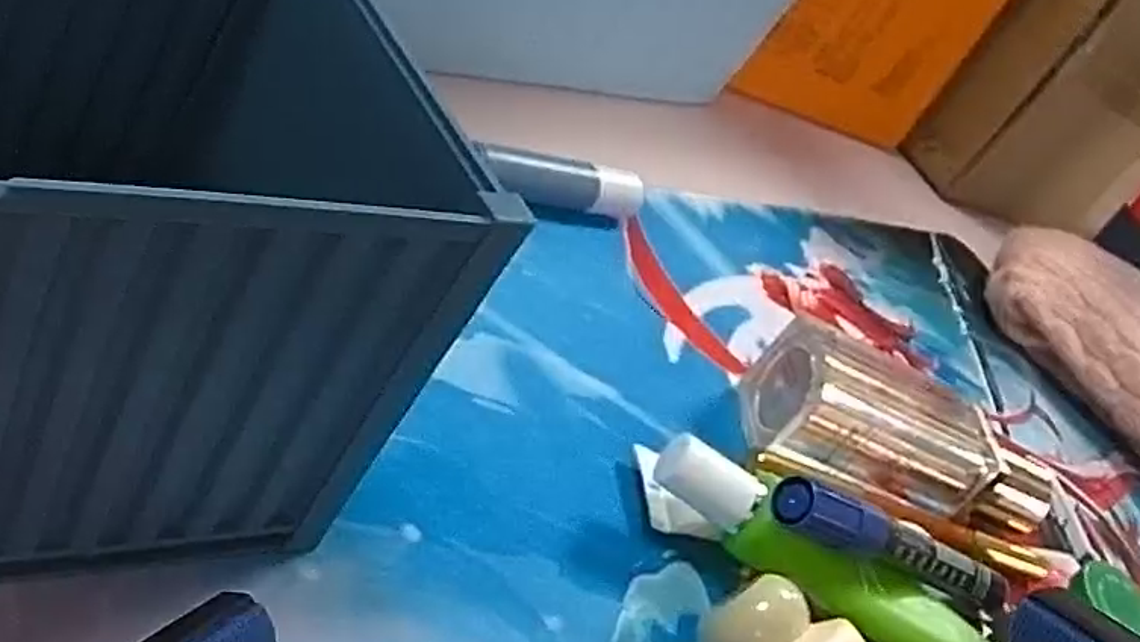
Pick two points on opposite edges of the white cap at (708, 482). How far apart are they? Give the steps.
Actual size ≈ 2.9 cm
Edge pixels: (663, 448), (750, 514)
Size in the image = √((750 − 663)² + (514 − 448)²) = 109 px
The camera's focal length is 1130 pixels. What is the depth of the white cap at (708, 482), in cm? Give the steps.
Depth = focal length × actual size ÷ size in the image = 1130 × 2.9 ÷ 109 = 30.1 cm
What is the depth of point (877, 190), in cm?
66.1
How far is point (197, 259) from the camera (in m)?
0.149
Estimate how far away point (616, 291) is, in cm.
38.9
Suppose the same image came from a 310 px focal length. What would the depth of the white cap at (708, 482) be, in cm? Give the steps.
Depth = focal length × actual size ÷ size in the image = 310 × 2.9 ÷ 109 = 8.2 cm
